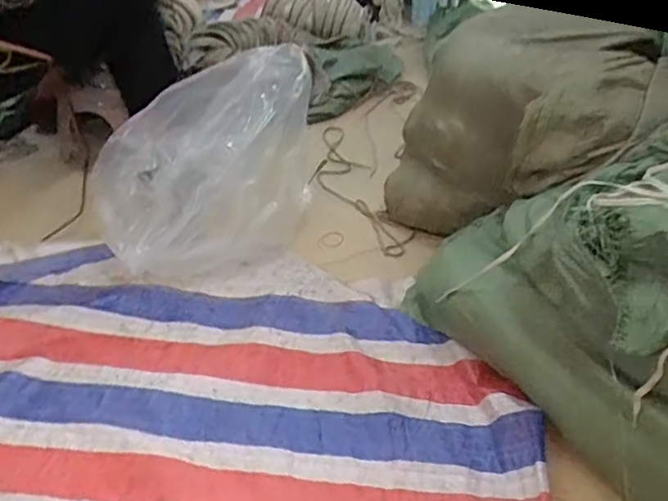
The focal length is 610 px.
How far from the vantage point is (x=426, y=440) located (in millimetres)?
895

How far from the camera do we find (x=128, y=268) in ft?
3.704

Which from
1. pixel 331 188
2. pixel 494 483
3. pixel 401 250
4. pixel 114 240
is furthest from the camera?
pixel 331 188

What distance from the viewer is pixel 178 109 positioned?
3.963 ft

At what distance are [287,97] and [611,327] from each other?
65.4 centimetres

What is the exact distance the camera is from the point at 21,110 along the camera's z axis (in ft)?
4.582

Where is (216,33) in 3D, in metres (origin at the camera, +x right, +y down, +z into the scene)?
(-0.303, -0.561, 1.578)

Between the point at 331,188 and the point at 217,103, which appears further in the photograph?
the point at 331,188

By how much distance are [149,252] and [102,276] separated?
0.396 feet

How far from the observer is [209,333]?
1057mm

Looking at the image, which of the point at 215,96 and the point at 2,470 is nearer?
the point at 2,470

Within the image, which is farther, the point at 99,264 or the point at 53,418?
the point at 99,264

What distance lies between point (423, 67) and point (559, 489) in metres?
1.125

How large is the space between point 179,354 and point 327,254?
0.356 m

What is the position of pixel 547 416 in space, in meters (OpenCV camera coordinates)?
(0.306, 0.238, 0.878)

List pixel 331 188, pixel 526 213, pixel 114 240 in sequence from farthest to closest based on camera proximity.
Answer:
pixel 331 188 → pixel 114 240 → pixel 526 213

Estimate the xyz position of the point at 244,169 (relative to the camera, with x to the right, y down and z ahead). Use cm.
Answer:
(-16.2, -14.7, 110.8)

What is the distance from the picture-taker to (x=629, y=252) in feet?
2.288

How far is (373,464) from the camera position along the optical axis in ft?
2.847

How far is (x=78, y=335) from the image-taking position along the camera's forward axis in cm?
102.8

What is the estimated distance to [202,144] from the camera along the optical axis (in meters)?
1.067

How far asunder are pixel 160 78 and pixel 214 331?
65.0 cm

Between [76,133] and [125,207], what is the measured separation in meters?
0.345
